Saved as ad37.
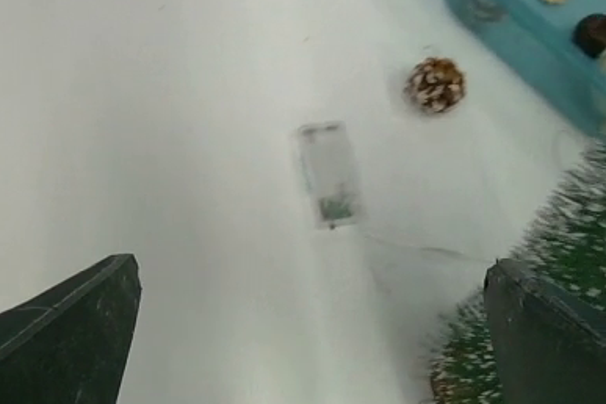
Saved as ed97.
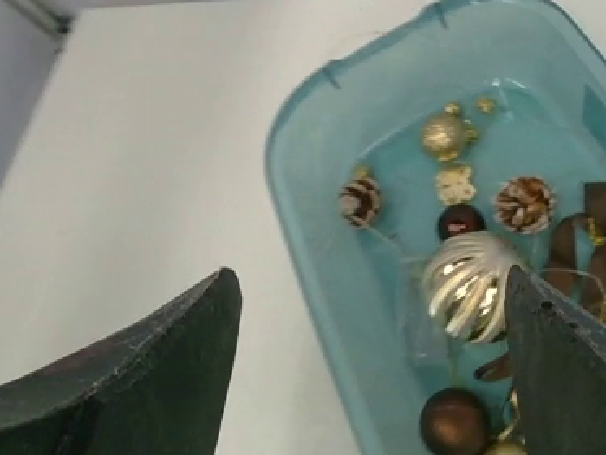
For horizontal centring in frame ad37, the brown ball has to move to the left.
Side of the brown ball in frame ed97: right.
